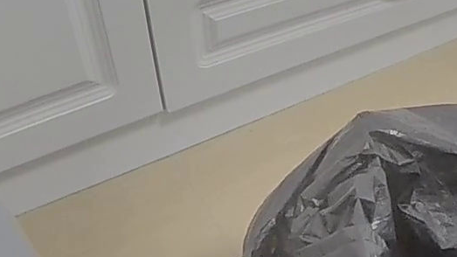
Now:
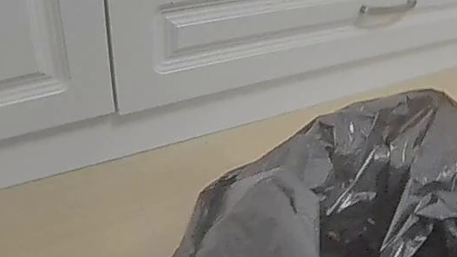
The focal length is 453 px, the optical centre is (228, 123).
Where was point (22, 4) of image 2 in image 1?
[65, 16]
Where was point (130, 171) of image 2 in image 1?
[183, 167]
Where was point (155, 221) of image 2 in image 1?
[215, 211]
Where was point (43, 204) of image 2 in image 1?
[103, 208]
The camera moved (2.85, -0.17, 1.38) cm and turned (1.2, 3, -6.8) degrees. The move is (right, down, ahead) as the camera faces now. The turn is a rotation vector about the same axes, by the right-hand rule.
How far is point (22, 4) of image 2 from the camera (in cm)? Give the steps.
In image 1: (65, 16)
Lens distortion: too large to triangulate
Depth ≈ 40.1 cm
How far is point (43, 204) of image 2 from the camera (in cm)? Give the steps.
In image 1: (103, 208)
Lens distortion: too large to triangulate
Depth ≈ 52.6 cm
